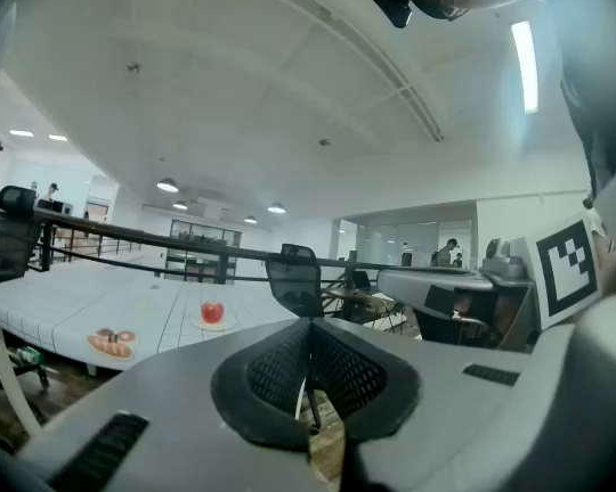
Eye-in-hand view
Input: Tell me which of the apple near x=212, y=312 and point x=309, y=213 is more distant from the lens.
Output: point x=309, y=213
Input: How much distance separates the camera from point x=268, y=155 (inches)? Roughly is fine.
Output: 149
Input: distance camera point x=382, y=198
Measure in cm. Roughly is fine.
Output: 333
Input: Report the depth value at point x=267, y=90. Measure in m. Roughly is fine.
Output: 2.10
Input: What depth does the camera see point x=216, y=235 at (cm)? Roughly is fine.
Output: 578
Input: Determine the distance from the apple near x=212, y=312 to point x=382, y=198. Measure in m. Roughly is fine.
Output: 3.59
